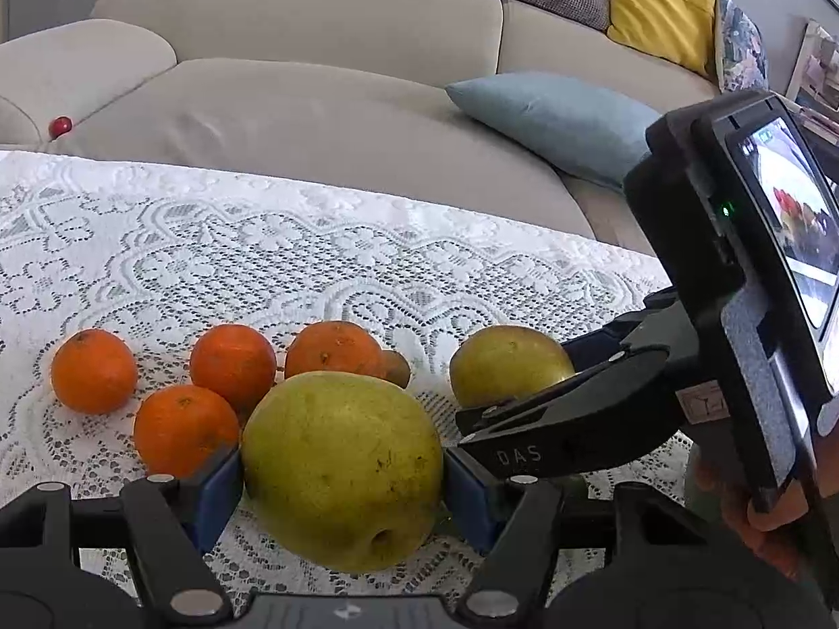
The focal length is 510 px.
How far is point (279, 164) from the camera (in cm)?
51.8
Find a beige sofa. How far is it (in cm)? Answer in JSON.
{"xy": [310, 109], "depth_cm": 64.7}
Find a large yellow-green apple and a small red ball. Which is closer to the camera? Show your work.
Large yellow-green apple: at (344, 468), depth ≈ 12.0 cm
Small red ball: at (61, 124), depth ≈ 57.0 cm
Depths: 12.0 < 57.0
Closer to the camera: large yellow-green apple
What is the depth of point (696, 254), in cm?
9.0
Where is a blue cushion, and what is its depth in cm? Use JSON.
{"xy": [553, 119], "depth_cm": 64.7}
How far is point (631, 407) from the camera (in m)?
0.125
